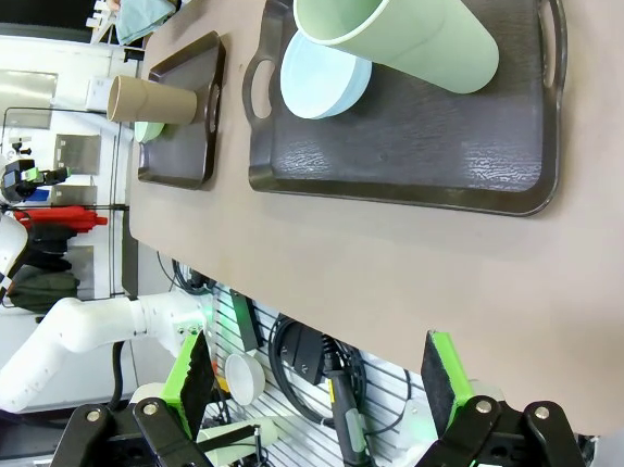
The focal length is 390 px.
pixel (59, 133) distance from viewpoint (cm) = 330
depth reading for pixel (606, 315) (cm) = 23
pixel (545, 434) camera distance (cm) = 8
